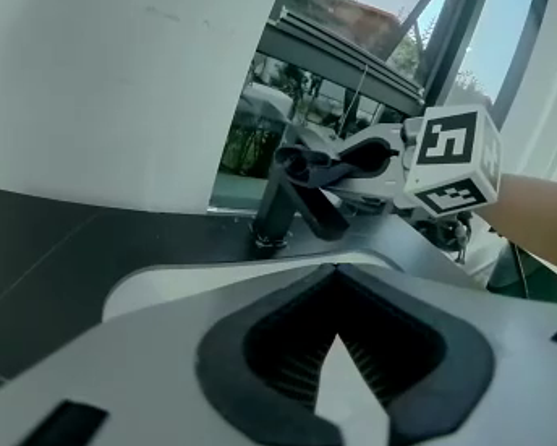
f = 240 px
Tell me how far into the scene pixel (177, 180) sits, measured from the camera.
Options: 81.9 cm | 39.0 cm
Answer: 39.0 cm
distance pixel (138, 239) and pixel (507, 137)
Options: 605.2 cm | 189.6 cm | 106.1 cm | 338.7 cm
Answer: 189.6 cm
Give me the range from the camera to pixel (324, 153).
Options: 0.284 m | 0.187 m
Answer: 0.284 m
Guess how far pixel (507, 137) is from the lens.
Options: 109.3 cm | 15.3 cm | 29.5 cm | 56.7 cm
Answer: 109.3 cm
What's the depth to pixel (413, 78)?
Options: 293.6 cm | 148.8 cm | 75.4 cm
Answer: 75.4 cm
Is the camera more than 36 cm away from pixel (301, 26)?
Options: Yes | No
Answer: Yes
